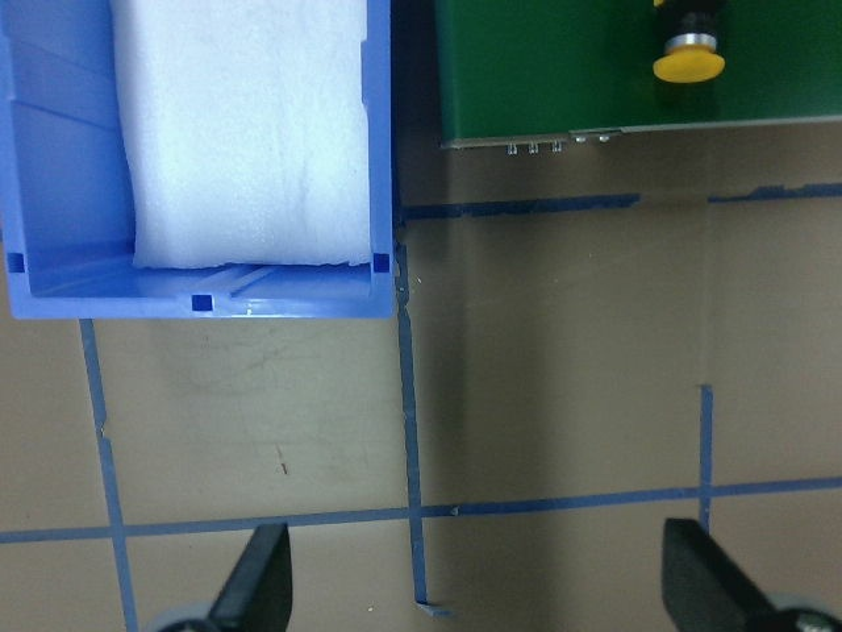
The off-center distance of the yellow-capped button seen at (688, 65) from the gripper centerline is 14.0 centimetres to the right.
The approach-axis offset between the TCP and the yellow-capped button seen at (688, 65) is 21.9 centimetres.
